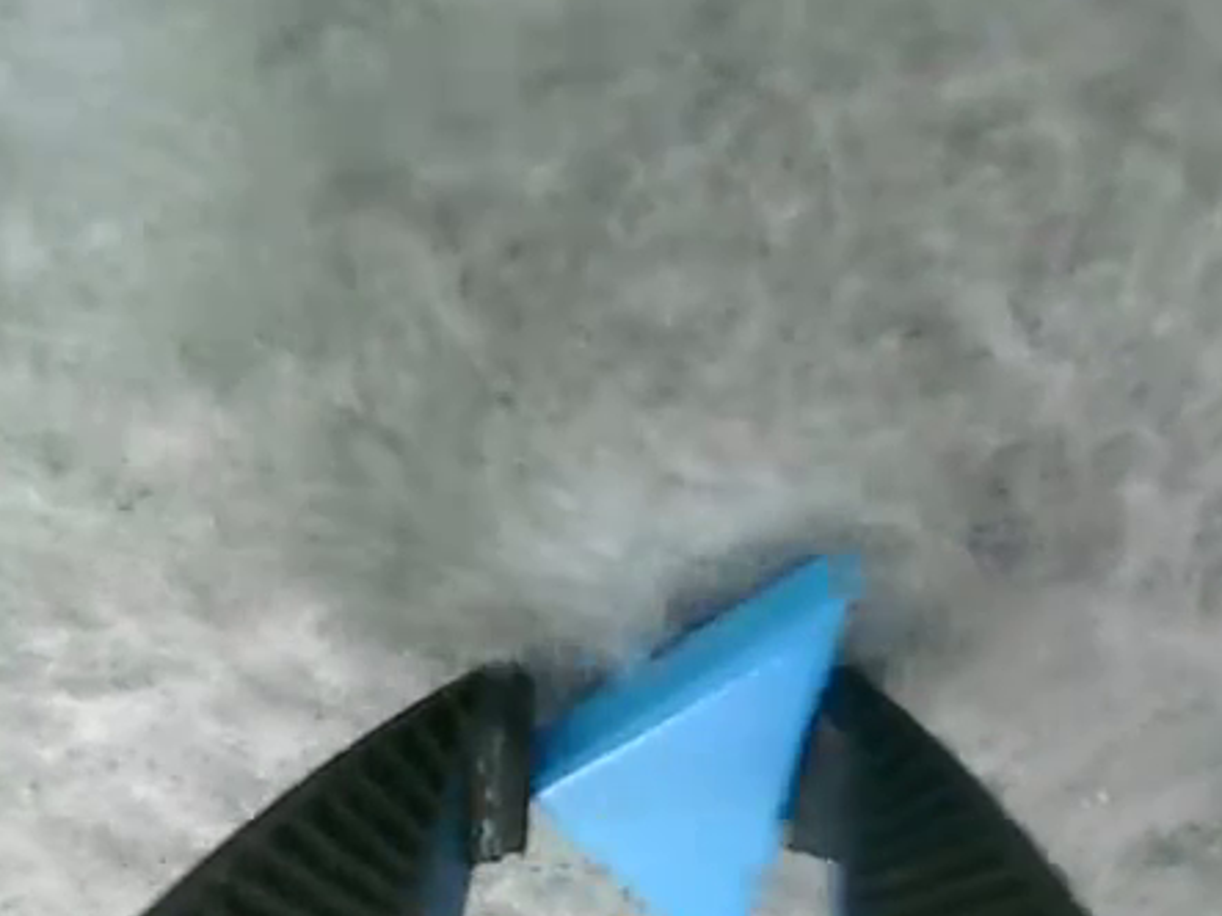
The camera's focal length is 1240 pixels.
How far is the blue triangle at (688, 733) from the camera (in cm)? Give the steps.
Real span ≈ 2.0 cm
Edge pixels: (583, 701), (799, 768)
Span in pixels = √((799 - 583)² + (768 - 701)²) = 226 px
Depth = focal length · real span / span in pixels = 1240 · 2.0 / 226 = 11.0 cm
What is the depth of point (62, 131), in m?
0.091
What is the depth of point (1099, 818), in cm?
12.3
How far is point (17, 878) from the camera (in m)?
0.126
